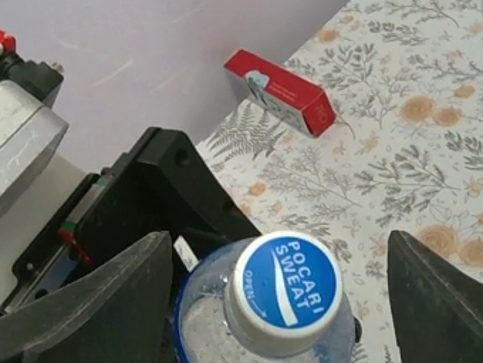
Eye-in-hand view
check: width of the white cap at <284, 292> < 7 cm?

Yes.

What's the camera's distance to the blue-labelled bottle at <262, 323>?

Approximately 14 cm.

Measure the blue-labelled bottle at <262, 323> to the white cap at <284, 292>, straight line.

Approximately 1 cm.

